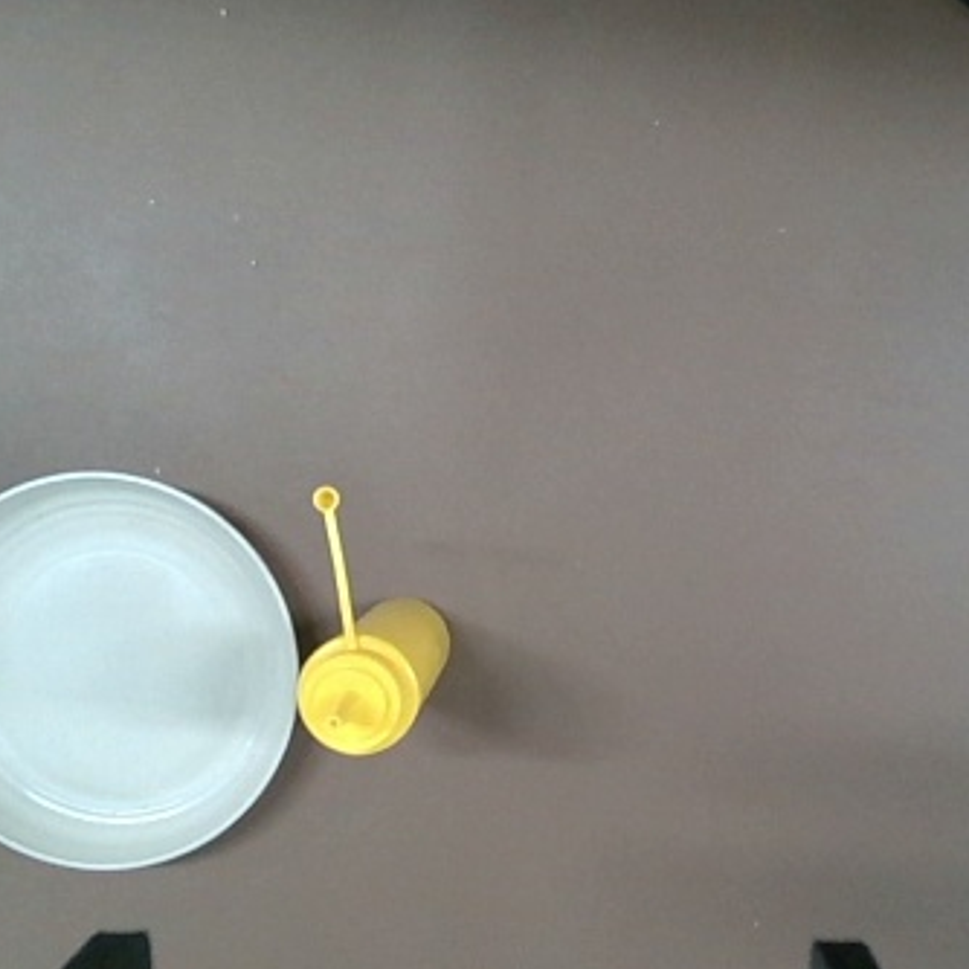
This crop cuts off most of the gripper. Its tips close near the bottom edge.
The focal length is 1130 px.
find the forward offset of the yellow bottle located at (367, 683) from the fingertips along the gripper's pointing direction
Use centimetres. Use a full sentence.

The remaining forward travel before the fingers are even with the yellow bottle located at (367, 683) is 27 cm.

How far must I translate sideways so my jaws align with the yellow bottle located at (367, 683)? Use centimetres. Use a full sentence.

Laterally, the yellow bottle located at (367, 683) lies away from the gripper tips by 6 cm left.

